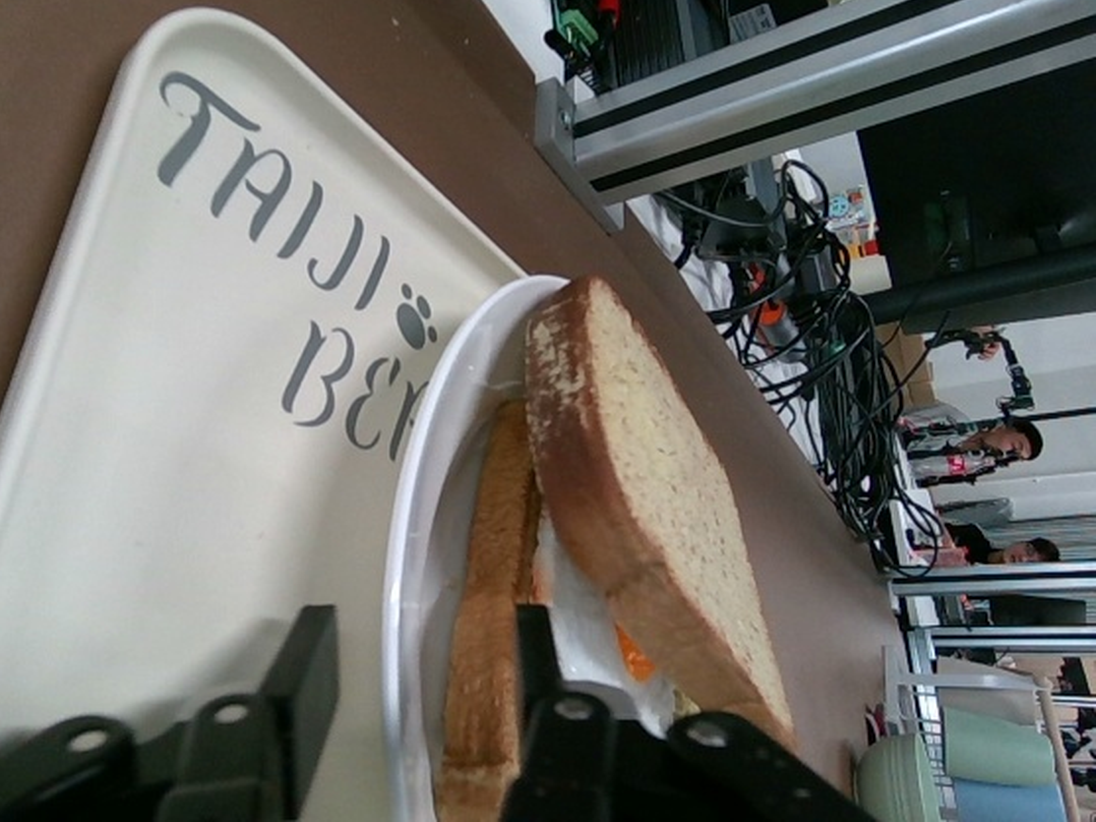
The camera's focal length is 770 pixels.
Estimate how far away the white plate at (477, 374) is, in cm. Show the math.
True size ~ 11.5 cm
Edges: (389, 756), (505, 286)
Size in pixels = sqrt((505 - 389)**2 + (756 - 286)**2) = 484 px
Distance = focal length * true size / size in pixels = 770 * 11.5 / 484 = 18.3 cm
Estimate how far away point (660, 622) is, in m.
0.187
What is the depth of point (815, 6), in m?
0.509
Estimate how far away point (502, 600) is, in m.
0.183
